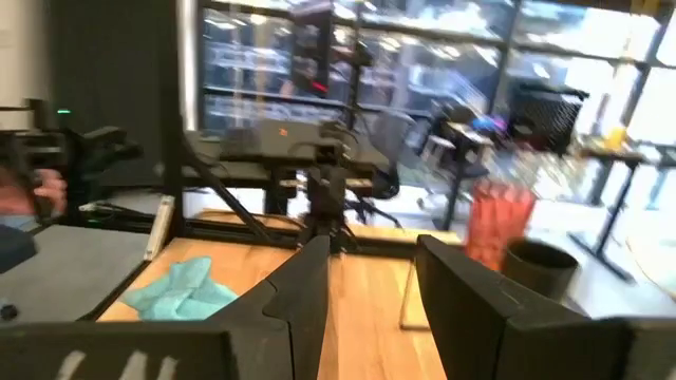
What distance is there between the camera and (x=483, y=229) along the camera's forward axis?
49.1 centimetres

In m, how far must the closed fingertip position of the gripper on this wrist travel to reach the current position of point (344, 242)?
0.777

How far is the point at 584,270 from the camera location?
8.919 feet

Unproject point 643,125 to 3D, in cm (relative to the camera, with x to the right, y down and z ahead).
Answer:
(319.0, -71.5, 364.7)

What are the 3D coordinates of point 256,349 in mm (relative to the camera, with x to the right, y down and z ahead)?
(-11, 20, 44)

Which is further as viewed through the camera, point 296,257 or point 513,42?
point 513,42

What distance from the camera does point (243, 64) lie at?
3647 mm

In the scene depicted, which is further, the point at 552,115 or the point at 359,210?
the point at 359,210

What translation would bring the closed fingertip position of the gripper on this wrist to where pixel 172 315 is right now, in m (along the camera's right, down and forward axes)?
(-0.286, 0.178, 0.436)

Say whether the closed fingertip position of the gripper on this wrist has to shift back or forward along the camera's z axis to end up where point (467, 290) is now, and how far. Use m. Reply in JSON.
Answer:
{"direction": "back", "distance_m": 0.038}

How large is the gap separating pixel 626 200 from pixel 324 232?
121.44 inches

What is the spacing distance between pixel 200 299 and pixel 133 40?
3.131 m

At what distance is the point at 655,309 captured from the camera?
2.303m

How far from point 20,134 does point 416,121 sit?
11.569 feet

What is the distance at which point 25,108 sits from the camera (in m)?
0.664

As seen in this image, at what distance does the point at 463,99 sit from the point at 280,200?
3064 mm

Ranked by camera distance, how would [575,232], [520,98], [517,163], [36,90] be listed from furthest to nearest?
[517,163], [575,232], [36,90], [520,98]

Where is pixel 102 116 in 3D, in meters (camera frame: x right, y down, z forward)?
(-1.989, -0.618, 2.799)

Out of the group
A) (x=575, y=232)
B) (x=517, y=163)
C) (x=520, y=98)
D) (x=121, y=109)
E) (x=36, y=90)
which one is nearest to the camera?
(x=520, y=98)

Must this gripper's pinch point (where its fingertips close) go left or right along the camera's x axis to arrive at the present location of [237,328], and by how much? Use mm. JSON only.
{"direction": "left", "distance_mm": 23}

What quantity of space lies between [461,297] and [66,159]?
91.7 centimetres

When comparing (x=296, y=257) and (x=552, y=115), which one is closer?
(x=296, y=257)

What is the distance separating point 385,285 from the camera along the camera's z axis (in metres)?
0.767

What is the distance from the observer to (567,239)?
10.683ft

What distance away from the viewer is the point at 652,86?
138.14 inches

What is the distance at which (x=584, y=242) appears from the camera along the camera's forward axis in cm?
319.3

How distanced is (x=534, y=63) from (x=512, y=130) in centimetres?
171.4
